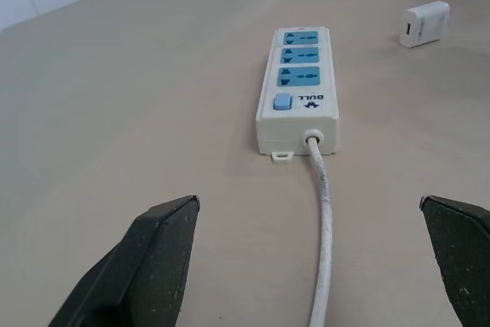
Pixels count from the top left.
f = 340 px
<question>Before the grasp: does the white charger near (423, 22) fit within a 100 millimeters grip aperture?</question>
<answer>yes</answer>
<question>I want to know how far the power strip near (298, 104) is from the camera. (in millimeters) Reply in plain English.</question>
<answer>About 237 millimeters from the camera.</answer>
